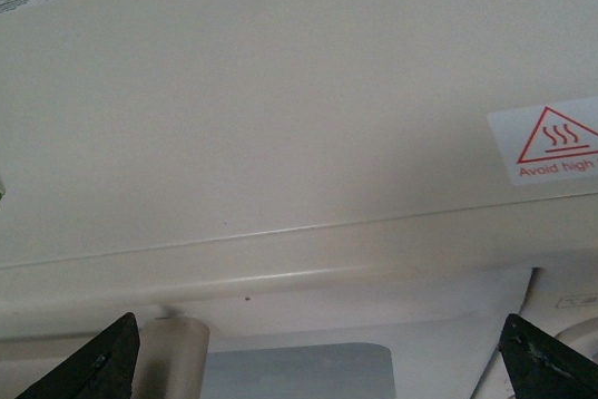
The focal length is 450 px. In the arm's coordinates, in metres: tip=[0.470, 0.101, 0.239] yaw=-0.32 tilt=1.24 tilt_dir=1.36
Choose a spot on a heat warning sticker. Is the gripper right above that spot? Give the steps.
Heat warning sticker: at (562, 142)
Going straight down, the gripper lands at: (308, 324)
Error right in the image ≈ 0.060 m
Error up in the image ≈ 0.027 m
Image right, in the arm's axes = (cos(yaw), sin(yaw)) = (cos(-0.32), sin(-0.32)) = (0.949, -0.315)
Image up, in the arm's axes = (-sin(yaw), cos(yaw)) = (0.315, 0.949)
Move = error right × image right + error up × image up = 0.060 × (0.949, -0.315) + 0.027 × (0.315, 0.949) = (0.065, 0.007) m
New position = tip + move = (0.470, 0.101) + (0.065, 0.007) = (0.535, 0.108) m
Length of the move = √(0.065² + 0.007²) = 0.065 m
Lined up (within 0.02 m)? 0.065 ≥ 0.02, so no
